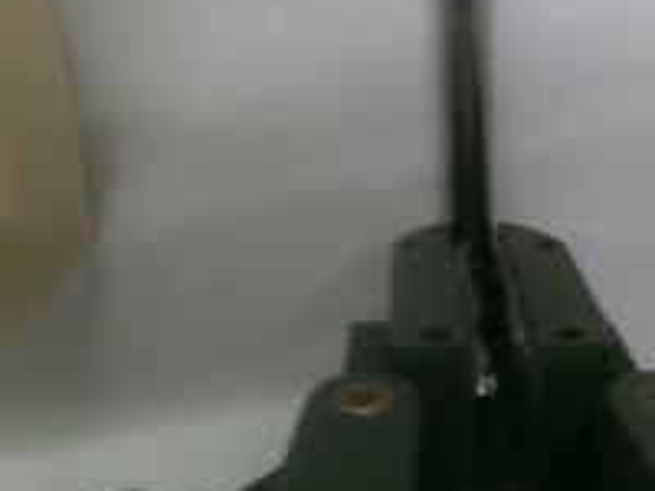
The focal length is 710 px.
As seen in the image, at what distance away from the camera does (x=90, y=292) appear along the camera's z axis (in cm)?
10.9

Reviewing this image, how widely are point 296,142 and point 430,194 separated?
0.021 metres

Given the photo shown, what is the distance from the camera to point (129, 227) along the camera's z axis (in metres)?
0.107

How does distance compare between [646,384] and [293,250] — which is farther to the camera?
[293,250]

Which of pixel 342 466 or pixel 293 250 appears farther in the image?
pixel 293 250

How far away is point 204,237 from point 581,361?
58 mm

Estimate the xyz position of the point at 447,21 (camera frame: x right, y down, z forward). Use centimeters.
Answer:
(1.7, -3.2, 9.9)

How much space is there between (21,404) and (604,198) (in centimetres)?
9.2

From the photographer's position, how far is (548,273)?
0.260 feet

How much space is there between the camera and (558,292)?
0.077 meters

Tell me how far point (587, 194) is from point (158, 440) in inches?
2.93

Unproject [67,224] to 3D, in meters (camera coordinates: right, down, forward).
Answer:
(-0.034, -0.003, 0.098)

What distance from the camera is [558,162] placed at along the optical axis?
10.1 centimetres

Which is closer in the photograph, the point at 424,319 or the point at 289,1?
the point at 424,319

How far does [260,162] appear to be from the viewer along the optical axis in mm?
104

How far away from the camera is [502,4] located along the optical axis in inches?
3.88

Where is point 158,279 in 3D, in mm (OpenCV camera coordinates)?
(-24, 5, 108)

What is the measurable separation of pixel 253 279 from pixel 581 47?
0.191ft

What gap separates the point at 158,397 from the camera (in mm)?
110

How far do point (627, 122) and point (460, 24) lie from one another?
0.028 metres

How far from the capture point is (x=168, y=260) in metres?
0.107
